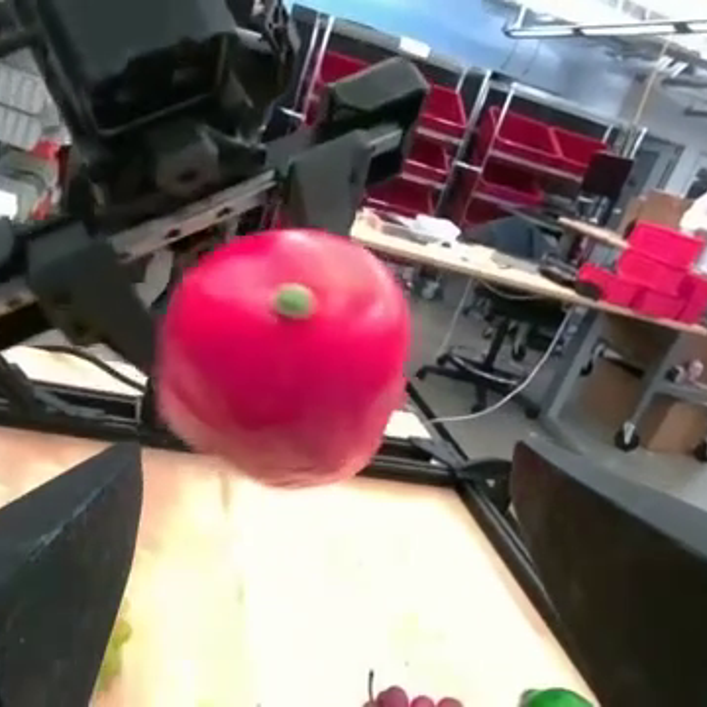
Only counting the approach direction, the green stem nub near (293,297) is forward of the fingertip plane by 0.017 m.
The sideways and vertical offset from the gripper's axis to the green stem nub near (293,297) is 0.005 m left and 0.025 m up.
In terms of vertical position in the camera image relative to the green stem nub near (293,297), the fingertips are further down.
